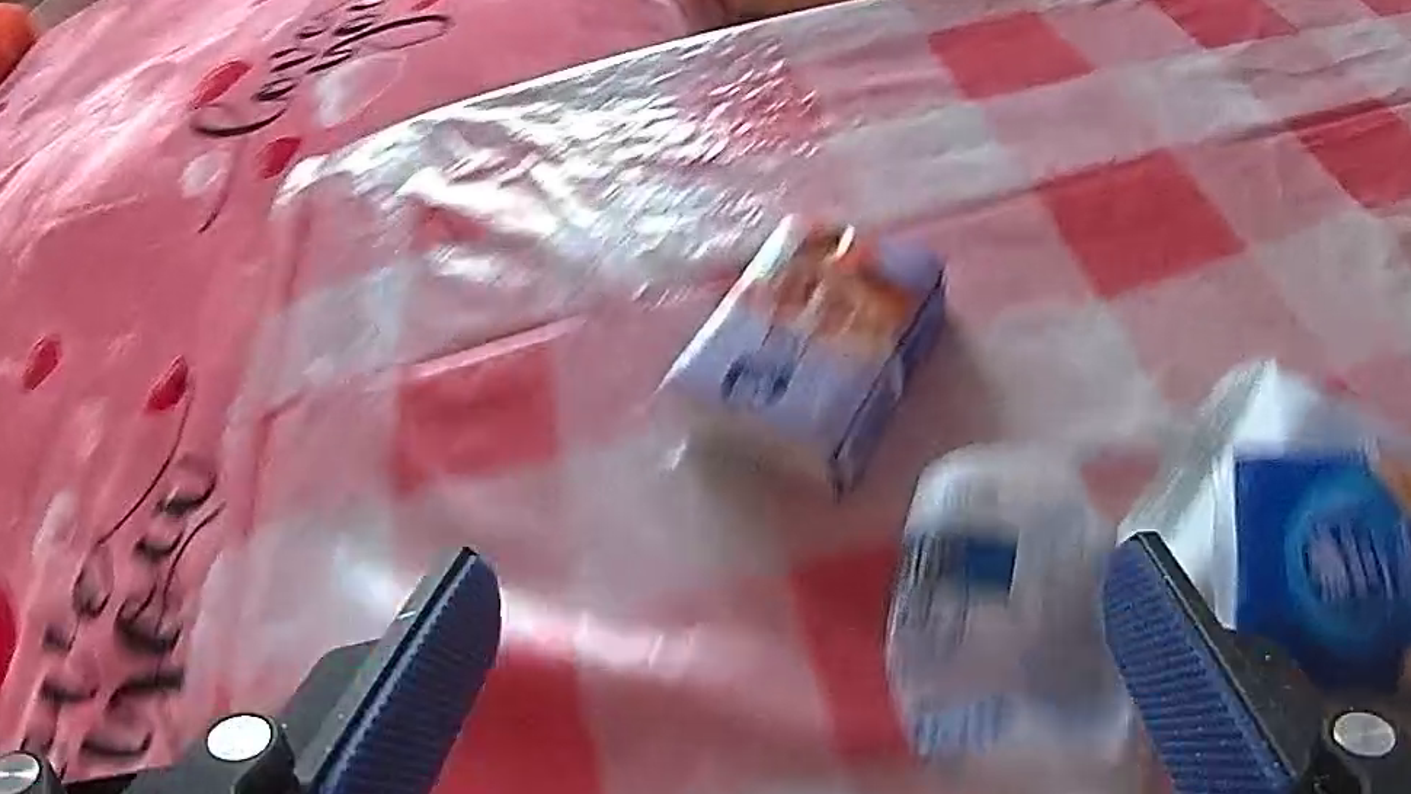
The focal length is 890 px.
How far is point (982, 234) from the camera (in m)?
0.291
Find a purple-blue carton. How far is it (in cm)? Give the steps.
Location: (813, 371)
Edges: (725, 293), (903, 394)
Span in the image = √((903 - 725)² + (394 - 293)²) = 205 px
Real span ≈ 5.7 cm
Distance = focal length · real span / span in the image = 890 · 5.7 / 205 = 24.7 cm
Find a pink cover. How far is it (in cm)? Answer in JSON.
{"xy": [130, 240], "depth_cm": 60.2}
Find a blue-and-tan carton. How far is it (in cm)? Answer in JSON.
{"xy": [1352, 546], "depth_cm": 15.7}
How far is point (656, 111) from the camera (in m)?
0.367
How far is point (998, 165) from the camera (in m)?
0.313
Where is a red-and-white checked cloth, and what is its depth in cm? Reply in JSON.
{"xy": [1104, 226], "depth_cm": 28.5}
